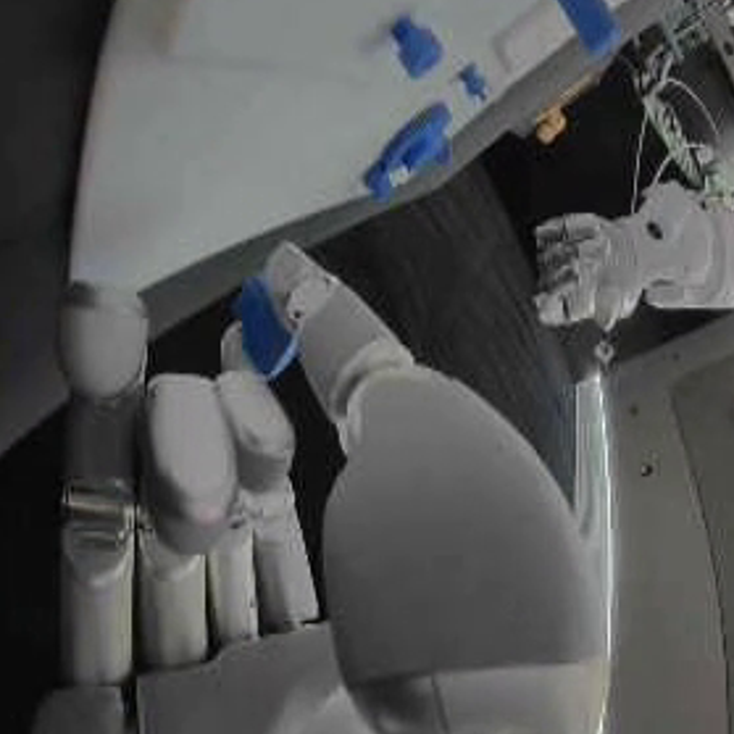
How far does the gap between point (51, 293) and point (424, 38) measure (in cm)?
14.7

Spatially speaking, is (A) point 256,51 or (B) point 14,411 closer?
(A) point 256,51

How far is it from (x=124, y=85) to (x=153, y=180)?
39mm

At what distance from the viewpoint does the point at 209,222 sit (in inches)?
5.93

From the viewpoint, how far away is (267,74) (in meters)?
0.095

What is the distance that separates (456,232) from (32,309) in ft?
5.460

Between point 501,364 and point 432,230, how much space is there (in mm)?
549

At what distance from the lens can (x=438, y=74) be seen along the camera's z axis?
18.5 cm

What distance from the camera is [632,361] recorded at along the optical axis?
90.22 inches

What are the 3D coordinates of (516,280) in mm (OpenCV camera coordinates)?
(929, -440, 2100)

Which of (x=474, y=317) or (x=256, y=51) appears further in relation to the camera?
(x=474, y=317)

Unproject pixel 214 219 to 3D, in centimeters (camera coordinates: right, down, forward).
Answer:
(-7.0, -5.7, 15.2)

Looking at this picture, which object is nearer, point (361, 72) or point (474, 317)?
point (361, 72)

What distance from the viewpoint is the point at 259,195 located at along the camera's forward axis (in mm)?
169

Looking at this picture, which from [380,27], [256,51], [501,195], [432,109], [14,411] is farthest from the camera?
[501,195]

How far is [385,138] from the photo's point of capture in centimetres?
23.1

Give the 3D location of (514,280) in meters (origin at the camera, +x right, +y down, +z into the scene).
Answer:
(0.890, -0.428, 2.049)

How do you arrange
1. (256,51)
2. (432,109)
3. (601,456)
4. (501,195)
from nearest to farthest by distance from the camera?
(256,51) < (432,109) < (601,456) < (501,195)

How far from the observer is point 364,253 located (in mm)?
1021

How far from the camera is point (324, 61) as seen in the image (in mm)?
93

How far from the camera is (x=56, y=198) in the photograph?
0.073m

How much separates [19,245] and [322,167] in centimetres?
16.2

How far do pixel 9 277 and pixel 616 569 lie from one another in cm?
204.2
